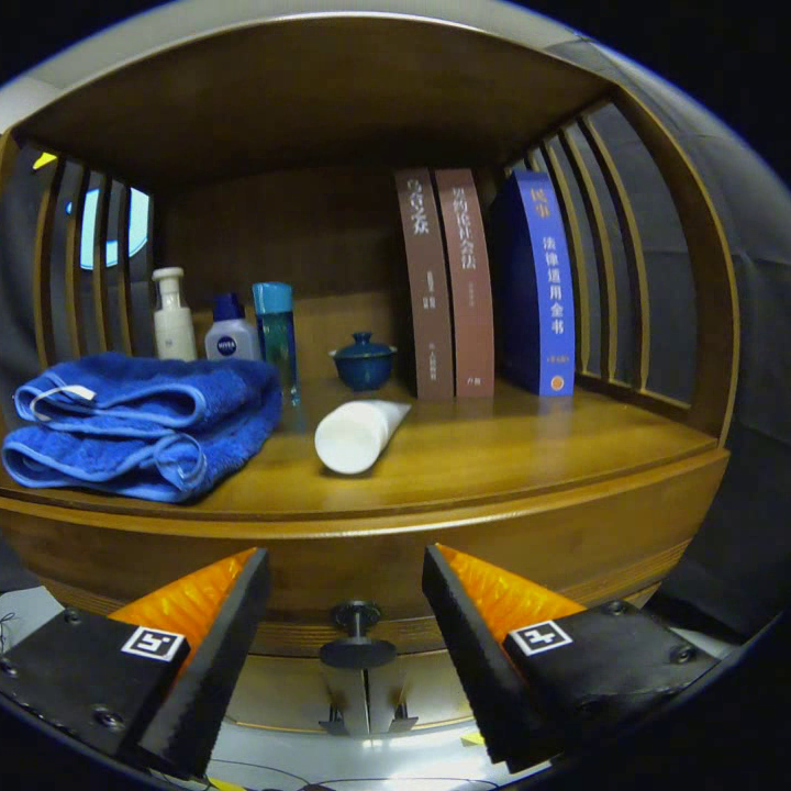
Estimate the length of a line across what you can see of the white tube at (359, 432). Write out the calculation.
True span ≈ 3.6 cm
Edges: (328, 414), (386, 449)
Span in the image = sqrt((386 - 328)^2 + (449 - 414)^2) = 68 px
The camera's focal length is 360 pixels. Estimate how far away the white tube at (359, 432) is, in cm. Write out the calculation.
Depth = focal length * true span / span in the image = 360 * 3.6 / 68 = 19.1 cm
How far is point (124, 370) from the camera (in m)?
0.259
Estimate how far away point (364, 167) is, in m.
0.394
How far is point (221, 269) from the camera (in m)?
0.443
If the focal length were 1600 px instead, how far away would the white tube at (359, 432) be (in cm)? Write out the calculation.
Depth = focal length * true span / span in the image = 1600 * 3.6 / 68 = 84.7 cm
